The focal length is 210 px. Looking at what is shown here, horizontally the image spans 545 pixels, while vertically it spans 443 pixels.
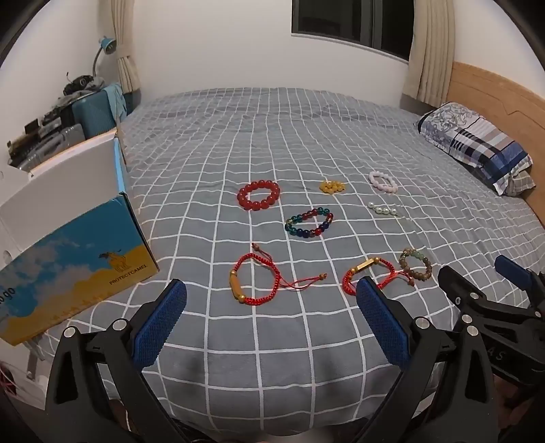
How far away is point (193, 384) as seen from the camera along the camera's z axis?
0.442 ft

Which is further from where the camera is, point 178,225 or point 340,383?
point 178,225

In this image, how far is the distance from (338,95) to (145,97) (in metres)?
1.206

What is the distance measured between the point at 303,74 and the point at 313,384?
52.13 inches

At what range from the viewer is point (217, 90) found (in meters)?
0.995

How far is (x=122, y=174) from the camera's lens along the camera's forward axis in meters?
0.176

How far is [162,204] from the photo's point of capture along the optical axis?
12.34 inches

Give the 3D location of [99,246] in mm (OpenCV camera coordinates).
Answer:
(-169, 22, 154)

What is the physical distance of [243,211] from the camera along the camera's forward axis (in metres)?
0.318

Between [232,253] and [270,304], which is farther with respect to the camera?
[232,253]

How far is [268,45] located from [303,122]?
2.061ft

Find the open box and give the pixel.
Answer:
(78, 252)

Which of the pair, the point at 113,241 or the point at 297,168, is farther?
the point at 297,168

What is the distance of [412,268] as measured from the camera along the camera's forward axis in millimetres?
234

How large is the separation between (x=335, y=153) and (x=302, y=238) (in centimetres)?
33.6

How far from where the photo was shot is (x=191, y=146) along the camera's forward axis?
0.534 metres

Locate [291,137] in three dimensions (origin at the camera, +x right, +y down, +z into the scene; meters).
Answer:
(0.061, -0.263, 0.599)

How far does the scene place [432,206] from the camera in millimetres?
354
